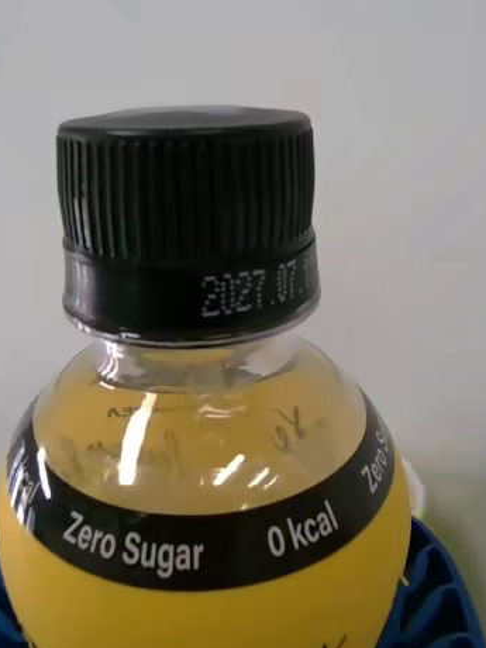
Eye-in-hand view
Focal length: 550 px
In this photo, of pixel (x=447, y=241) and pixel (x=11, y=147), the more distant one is pixel (x=11, y=147).
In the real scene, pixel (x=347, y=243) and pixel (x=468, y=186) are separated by 9.9cm, point to point.
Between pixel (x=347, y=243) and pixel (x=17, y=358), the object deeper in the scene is pixel (x=17, y=358).
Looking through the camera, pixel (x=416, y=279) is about 44.3cm away.
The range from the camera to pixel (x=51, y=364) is 64.8cm.
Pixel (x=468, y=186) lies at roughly 40.9cm from the camera.
